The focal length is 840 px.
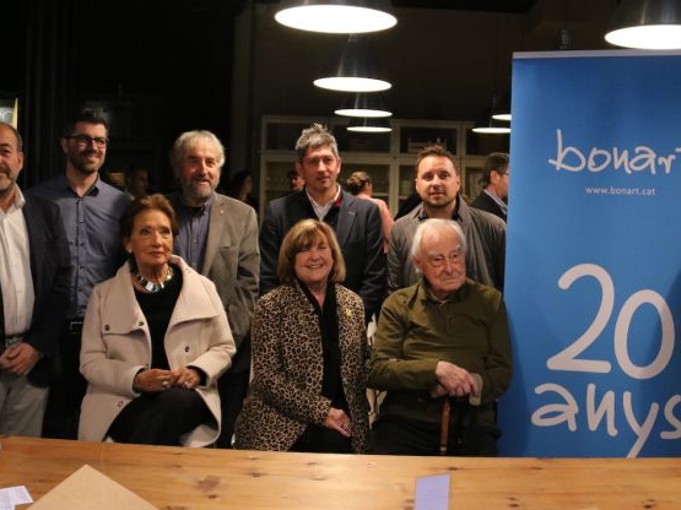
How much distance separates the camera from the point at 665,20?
2.68 meters

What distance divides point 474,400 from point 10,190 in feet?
6.16

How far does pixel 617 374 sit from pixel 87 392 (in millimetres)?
1988

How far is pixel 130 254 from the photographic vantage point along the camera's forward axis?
331 cm

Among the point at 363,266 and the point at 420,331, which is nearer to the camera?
the point at 420,331

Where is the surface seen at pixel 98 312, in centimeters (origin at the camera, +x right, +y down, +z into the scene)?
(-89, 21, 314)

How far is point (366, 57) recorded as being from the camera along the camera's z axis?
4.23 metres

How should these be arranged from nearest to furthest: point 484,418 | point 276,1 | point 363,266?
point 484,418
point 363,266
point 276,1

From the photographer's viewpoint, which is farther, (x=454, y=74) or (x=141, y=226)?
(x=454, y=74)

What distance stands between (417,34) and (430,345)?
7.83 meters

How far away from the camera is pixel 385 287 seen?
366cm

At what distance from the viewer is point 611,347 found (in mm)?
3165

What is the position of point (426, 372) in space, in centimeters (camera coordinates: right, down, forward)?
(30, 41, 290)

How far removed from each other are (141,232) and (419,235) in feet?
3.40

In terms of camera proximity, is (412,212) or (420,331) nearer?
(420,331)

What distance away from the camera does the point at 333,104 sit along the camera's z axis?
32.7 feet

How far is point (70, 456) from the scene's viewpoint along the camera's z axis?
201cm

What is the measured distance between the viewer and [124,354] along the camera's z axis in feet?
10.2

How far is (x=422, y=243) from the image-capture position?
310 centimetres

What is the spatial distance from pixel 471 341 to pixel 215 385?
984 mm

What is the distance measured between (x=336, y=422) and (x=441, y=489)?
4.49 ft

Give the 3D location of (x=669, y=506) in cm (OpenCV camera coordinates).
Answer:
(70, 53, 175)

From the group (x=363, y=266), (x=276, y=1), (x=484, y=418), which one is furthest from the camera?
(x=276, y=1)
